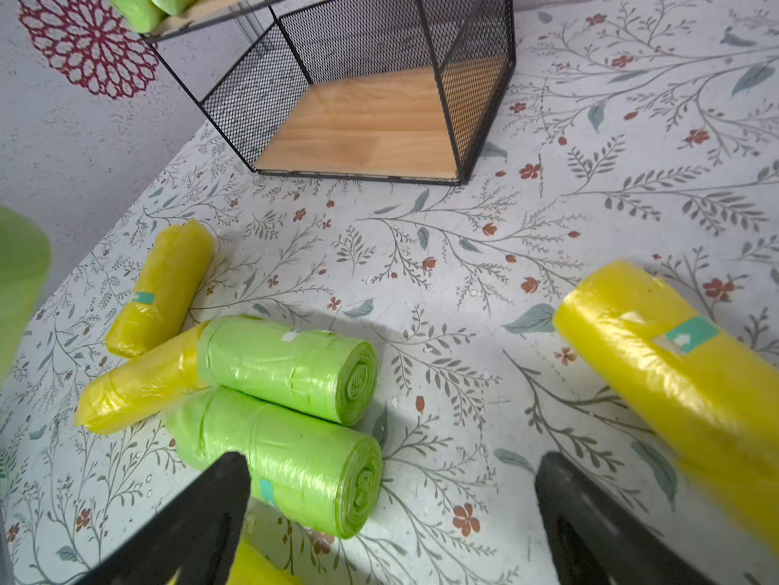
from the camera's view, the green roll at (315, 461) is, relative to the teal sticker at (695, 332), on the left.
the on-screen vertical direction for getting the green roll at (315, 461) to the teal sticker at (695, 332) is up
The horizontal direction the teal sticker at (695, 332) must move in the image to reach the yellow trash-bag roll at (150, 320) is left.
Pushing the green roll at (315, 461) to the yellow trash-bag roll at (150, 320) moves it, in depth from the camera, farther
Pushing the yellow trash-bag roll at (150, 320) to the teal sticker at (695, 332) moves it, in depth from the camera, closer
